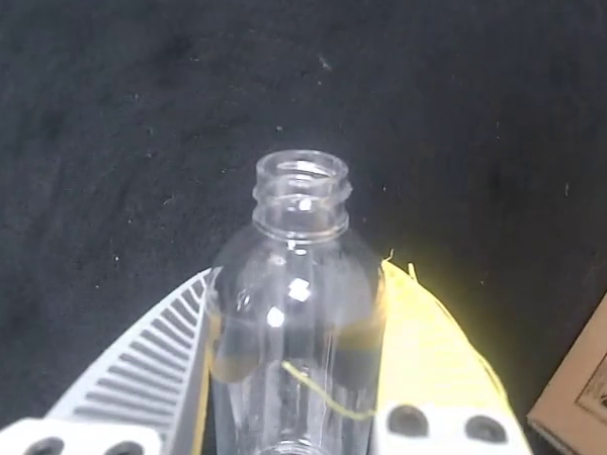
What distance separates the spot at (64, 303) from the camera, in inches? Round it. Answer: 6 inches
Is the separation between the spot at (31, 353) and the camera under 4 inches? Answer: no
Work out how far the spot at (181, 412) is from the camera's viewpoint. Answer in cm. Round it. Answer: 8 centimeters
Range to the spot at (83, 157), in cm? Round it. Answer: 15 centimeters
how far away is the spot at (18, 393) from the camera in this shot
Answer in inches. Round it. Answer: 6 inches
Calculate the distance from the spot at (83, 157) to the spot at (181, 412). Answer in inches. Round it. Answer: 4 inches
